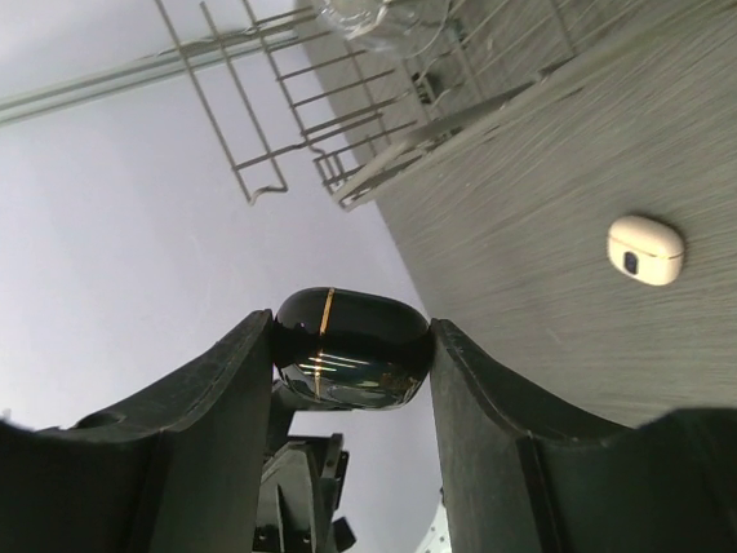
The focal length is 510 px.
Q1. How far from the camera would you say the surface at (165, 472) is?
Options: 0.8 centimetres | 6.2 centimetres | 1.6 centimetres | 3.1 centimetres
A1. 6.2 centimetres

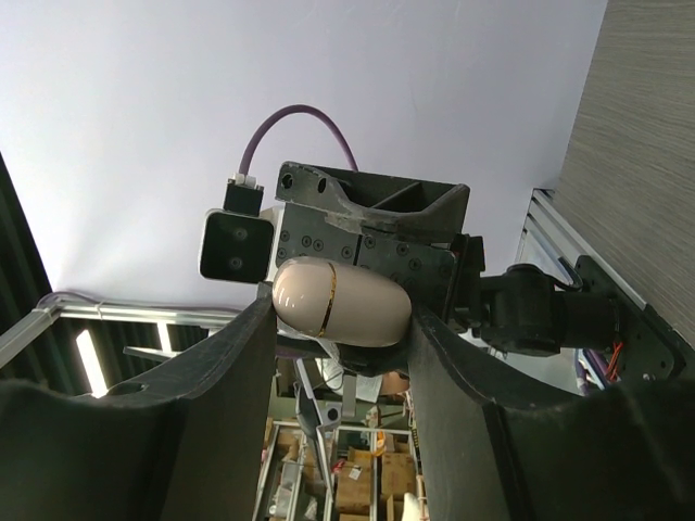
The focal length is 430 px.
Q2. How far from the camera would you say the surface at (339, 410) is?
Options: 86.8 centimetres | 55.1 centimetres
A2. 86.8 centimetres

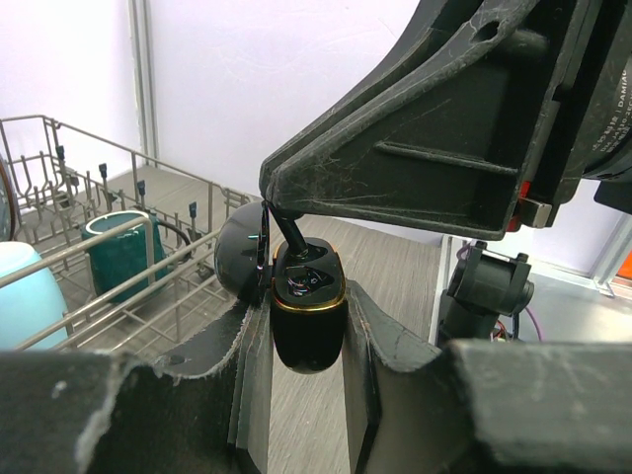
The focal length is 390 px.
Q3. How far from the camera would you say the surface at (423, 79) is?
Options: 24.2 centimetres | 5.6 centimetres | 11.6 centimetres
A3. 11.6 centimetres

